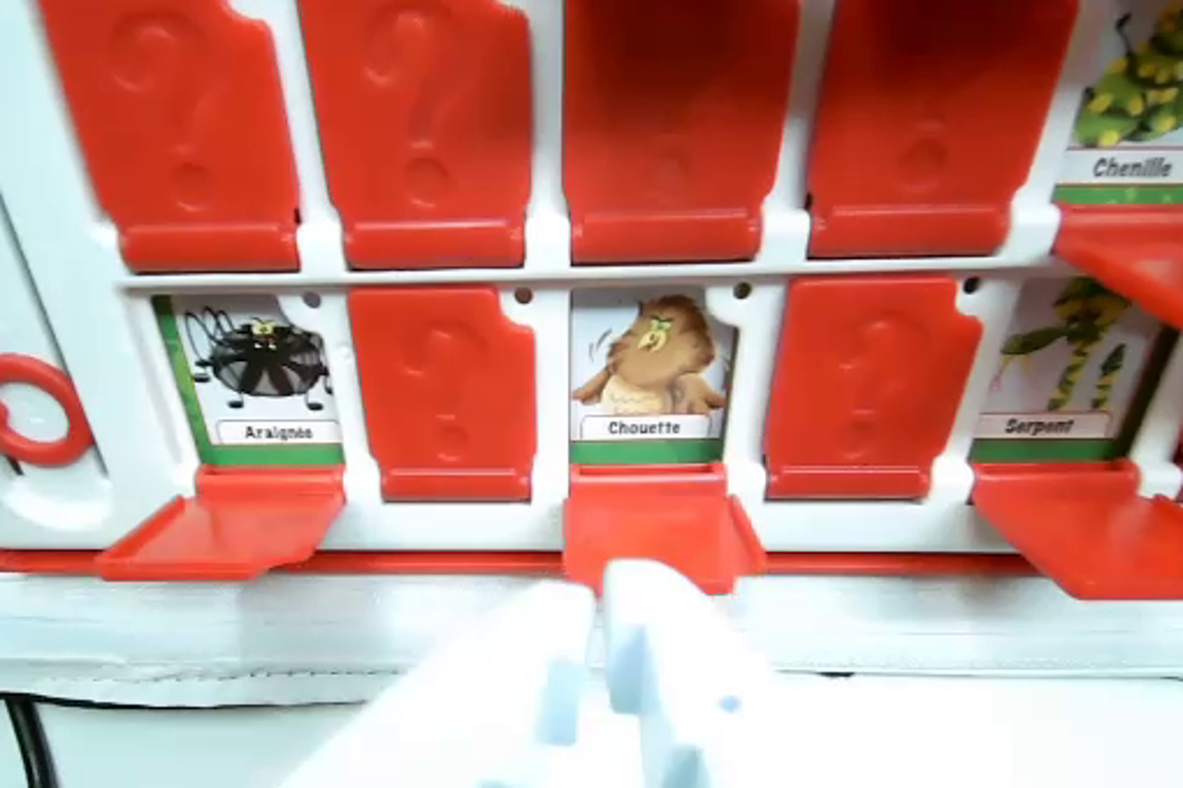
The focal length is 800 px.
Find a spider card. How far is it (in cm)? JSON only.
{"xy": [249, 369], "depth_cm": 13.5}
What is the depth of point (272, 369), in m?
0.135
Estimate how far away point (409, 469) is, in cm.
13.6
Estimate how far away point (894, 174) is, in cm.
10.5
